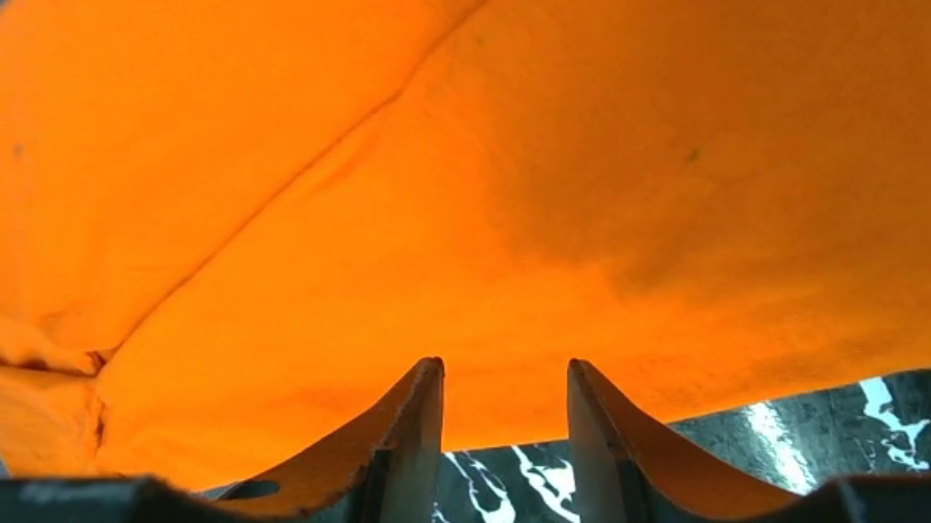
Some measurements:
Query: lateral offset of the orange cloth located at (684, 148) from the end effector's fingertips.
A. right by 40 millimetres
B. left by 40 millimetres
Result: A
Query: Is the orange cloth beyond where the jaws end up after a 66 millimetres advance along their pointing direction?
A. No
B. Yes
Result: A
